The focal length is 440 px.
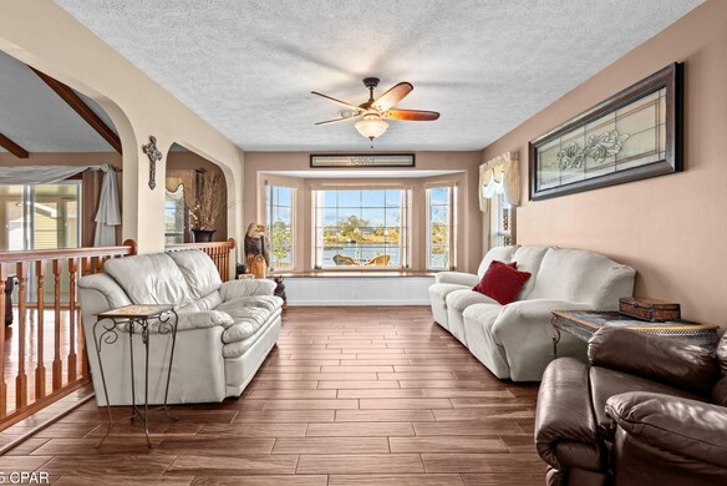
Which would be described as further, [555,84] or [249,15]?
[555,84]

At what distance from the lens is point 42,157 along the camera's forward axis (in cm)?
684

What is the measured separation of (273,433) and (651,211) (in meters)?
2.89

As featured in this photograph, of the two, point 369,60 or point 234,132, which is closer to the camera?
point 369,60

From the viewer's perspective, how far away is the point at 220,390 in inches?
119

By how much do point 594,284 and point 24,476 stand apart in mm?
3703

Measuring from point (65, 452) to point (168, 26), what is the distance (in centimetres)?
258

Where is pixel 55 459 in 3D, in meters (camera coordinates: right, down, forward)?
(-1.61, 1.12, 2.29)

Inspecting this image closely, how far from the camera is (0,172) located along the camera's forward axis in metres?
6.69

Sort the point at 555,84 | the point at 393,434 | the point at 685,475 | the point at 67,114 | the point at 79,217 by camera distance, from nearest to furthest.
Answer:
the point at 685,475, the point at 393,434, the point at 555,84, the point at 67,114, the point at 79,217

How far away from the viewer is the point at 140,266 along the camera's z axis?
326 cm

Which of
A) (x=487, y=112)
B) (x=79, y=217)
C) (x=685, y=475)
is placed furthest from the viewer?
(x=79, y=217)

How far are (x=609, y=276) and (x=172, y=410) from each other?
3.21 meters

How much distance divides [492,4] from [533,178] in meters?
2.82

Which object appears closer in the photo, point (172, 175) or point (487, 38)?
point (487, 38)

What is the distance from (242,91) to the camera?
4075mm

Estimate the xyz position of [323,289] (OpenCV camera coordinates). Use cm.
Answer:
(-65, 75, 710)

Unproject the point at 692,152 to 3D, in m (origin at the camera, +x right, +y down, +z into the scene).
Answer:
(2.00, -0.55, 2.71)

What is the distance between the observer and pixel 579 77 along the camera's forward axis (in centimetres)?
379

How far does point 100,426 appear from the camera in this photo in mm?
2682

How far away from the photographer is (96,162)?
6.92 meters

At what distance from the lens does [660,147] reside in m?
2.95

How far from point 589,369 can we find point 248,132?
476 cm
